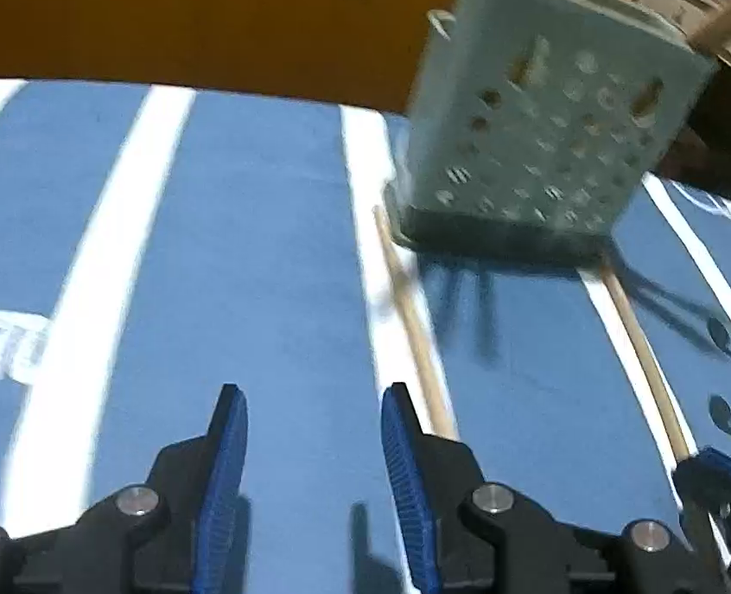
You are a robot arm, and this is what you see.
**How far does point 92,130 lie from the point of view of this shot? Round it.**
The depth is 28 centimeters.

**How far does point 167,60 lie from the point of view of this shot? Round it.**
The depth is 127 centimeters.

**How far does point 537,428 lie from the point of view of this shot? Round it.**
The depth is 21 centimeters.

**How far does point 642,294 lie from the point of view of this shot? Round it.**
The depth is 30 centimeters.

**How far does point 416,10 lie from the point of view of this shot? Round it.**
The depth is 125 centimeters.

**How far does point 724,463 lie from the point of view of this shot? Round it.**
The depth is 19 centimeters.

